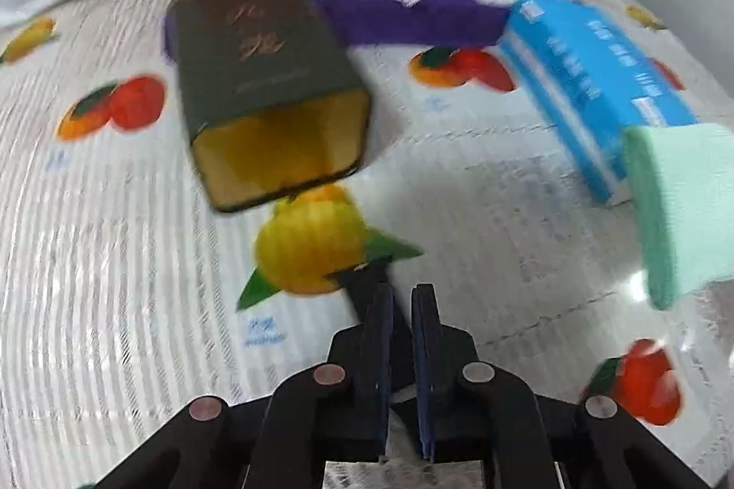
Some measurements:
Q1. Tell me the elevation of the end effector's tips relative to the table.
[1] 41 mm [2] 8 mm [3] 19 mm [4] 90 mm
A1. 1

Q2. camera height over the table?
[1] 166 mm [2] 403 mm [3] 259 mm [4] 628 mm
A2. 1

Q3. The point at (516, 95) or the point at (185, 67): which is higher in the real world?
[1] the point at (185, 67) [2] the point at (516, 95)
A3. 1

